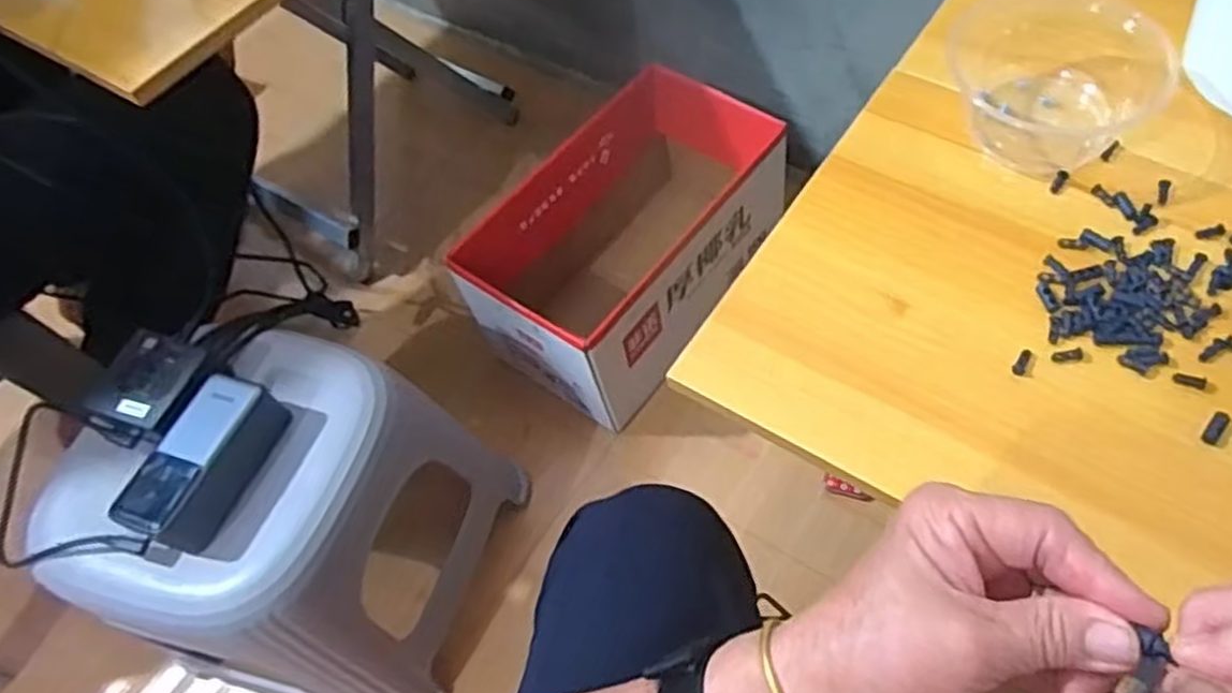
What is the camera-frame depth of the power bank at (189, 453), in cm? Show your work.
Edge pixels: (256, 385), (149, 541)
Real span across the view ≈ 14.8 cm
Apparent span = √((256 − 149)² + (541 − 385)²) = 189 px
Focal length ≈ 820 px
Distance = focal length × real span ÷ apparent span = 820 × 14.8 ÷ 189 = 64.2 cm
